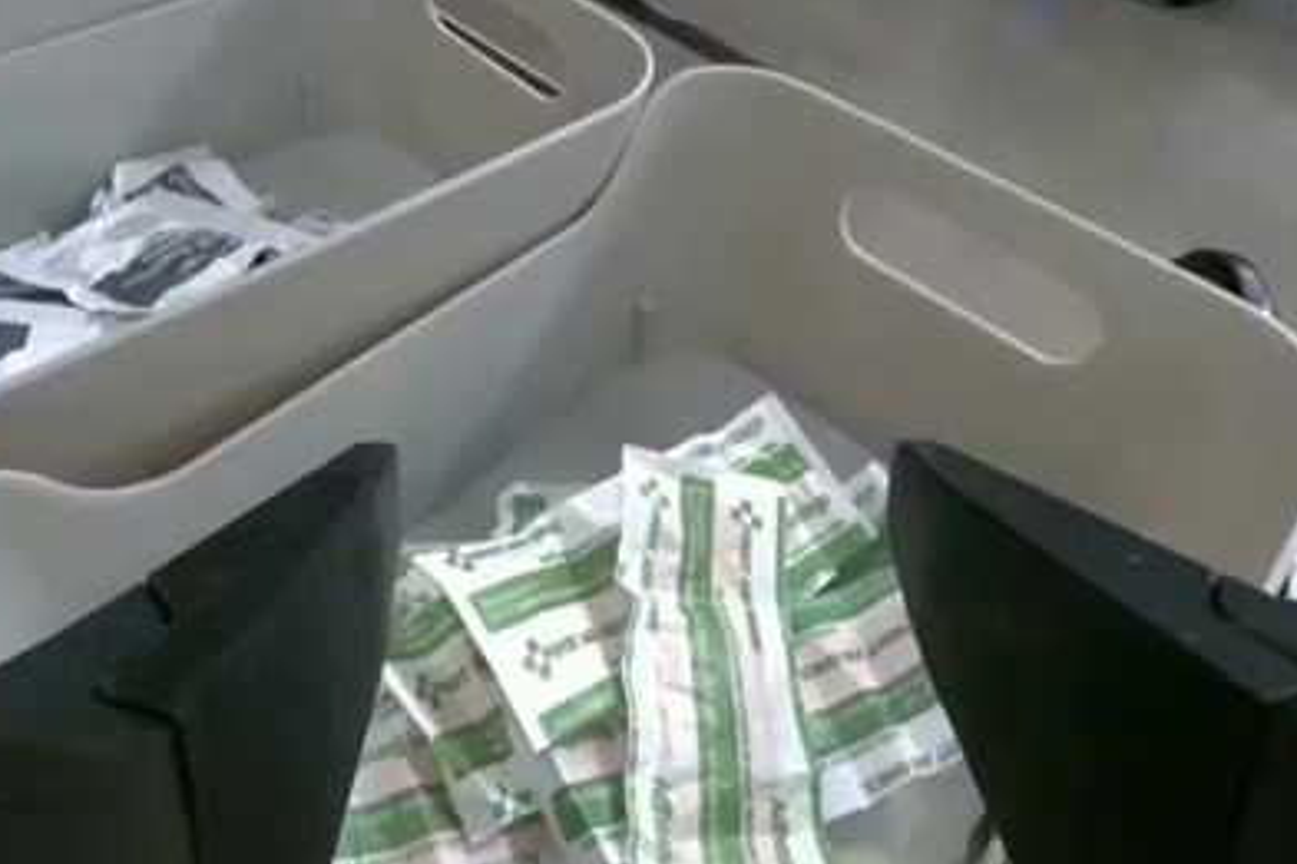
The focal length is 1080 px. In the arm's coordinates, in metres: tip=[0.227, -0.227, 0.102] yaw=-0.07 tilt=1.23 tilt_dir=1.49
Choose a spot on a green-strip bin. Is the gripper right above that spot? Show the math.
Green-strip bin: pixel (987, 365)
Going straight down, the gripper lands at: (622, 774)
Error right in the picture ≈ 0.079 m
Error up in the picture ≈ 0.091 m
Picture right, in the arm's axes = (cos(yaw), sin(yaw)) = (cos(-0.07), sin(-0.07)) = (0.998, -0.070)
Picture up, in the arm's axes = (-sin(yaw), cos(yaw)) = (0.070, 0.998)
Move = error right × picture right + error up × picture up = 0.079 × (0.998, -0.070) + 0.091 × (0.070, 0.998) = (0.085, 0.085) m
Target = tip + move = (0.227, -0.227) + (0.085, 0.085) = (0.312, -0.142) m
Length of the move = √(0.085² + 0.085²) = 0.120 m
Lined up (within 0.02 m)? 0.120 ≥ 0.02, so no
